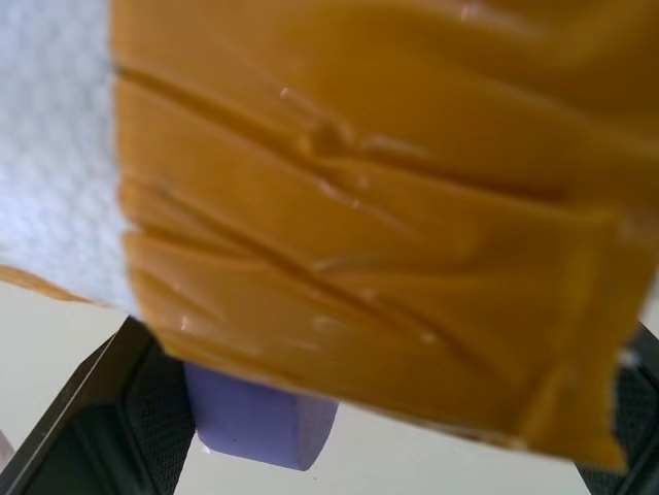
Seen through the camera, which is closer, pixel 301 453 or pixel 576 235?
pixel 576 235

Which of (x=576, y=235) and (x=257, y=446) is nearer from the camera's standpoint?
(x=576, y=235)

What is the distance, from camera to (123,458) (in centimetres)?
6.3

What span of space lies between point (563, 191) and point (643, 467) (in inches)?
1.94

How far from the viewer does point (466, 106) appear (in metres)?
0.047

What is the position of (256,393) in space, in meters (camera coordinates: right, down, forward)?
(-0.012, 0.024, 0.069)

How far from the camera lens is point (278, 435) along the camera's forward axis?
0.073 m

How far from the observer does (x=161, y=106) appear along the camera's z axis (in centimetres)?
5.3

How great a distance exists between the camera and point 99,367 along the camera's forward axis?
6.3 centimetres

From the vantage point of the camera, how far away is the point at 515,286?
0.052 m

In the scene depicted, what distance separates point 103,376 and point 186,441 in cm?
2.2

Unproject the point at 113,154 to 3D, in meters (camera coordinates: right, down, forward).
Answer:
(-0.030, -0.013, 0.057)

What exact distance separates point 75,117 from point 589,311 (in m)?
0.075

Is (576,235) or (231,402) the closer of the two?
(576,235)

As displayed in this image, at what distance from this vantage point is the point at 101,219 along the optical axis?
6.0cm

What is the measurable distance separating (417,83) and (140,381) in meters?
0.058

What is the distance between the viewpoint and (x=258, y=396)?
6.9cm

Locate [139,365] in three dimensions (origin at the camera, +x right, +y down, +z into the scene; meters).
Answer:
(-0.030, 0.018, 0.063)

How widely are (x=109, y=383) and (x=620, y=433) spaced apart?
3.21 inches

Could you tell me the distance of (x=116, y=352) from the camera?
0.065 m

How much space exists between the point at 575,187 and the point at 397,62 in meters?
0.026
